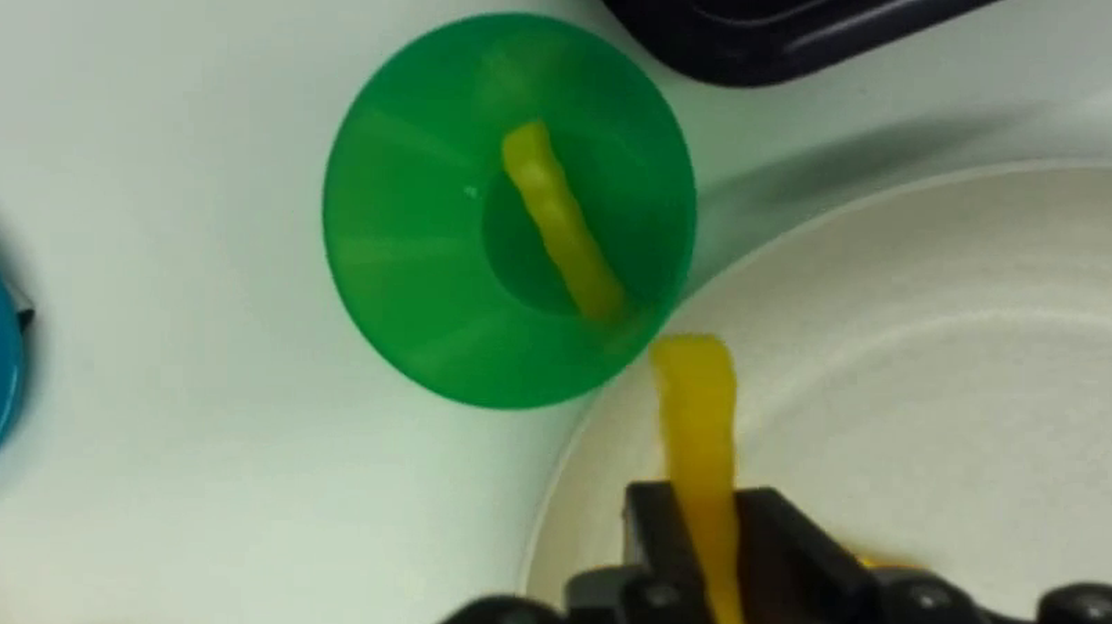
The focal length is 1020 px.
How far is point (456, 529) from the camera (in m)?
0.302
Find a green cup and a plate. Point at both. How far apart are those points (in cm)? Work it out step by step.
Green cup: at (405, 226), depth: about 24.6 cm
Plate: at (1082, 462), depth: about 25.5 cm
Gap in the image plane: about 17.9 cm
Depth gap = 25.5 - 24.6 = 0.9 cm
Straight-line distance = sqrt(gap in the image plane^2 + depth gap^2) = sqrt(17.9^2 + 0.9^2) = 17.9 cm
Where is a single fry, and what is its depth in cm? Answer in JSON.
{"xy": [700, 406], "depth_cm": 16.8}
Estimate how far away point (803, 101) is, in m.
0.260
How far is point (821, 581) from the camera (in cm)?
13.3
